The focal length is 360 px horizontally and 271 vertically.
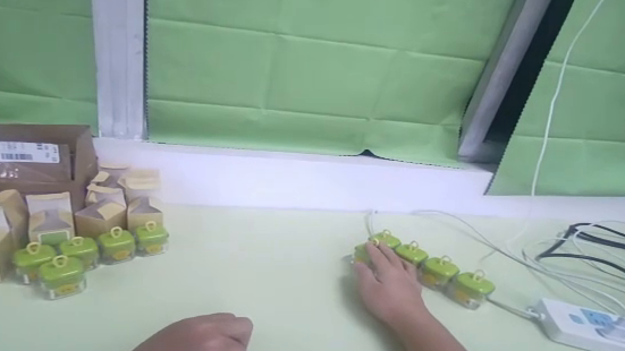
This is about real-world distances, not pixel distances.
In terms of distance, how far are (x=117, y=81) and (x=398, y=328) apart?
2.172ft

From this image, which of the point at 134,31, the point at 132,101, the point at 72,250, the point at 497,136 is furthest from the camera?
the point at 497,136

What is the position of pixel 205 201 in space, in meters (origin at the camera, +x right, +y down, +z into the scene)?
(-0.218, 0.069, 0.715)

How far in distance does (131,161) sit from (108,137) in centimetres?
8.4

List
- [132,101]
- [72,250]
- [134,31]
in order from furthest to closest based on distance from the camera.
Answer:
[132,101], [134,31], [72,250]

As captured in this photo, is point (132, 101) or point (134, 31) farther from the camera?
point (132, 101)

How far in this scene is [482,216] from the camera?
2.857ft

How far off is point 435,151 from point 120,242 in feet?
2.429

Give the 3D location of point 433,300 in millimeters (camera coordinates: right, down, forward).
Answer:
(173, 242, 560)

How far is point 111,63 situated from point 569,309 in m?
0.872

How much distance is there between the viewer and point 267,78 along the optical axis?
70.4cm

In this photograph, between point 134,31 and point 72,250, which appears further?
point 134,31

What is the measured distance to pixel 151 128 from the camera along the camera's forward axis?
70.1cm

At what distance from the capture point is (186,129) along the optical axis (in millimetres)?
724

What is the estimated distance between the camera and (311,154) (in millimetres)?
760

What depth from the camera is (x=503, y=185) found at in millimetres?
863

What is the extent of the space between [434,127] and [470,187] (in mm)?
204

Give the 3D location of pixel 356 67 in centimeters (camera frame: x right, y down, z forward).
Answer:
(8.5, -28.8, 73.1)

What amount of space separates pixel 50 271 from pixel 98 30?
0.510 metres

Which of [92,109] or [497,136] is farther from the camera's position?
[497,136]

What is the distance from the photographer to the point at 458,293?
54.7 centimetres

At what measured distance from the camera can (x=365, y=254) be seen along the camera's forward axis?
564mm

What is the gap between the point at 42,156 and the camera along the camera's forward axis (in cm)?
45.5
